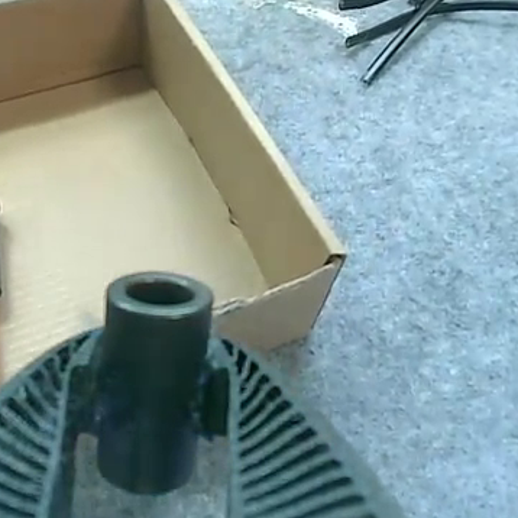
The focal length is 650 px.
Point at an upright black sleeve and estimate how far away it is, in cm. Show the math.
Position in the image: (155, 375)
Endpoints: (95, 375), (200, 389)
Apparent span = √((200 − 95)² + (389 − 375)²) = 106 px
True span ≈ 1.9 cm
Distance from the camera = focal length × true span / apparent span = 650 × 1.9 / 106 = 11.7 cm
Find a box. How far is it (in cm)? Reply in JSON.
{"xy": [57, 194], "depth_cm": 25.9}
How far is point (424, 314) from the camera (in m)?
0.24
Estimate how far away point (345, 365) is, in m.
0.22
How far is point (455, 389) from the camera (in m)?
0.22
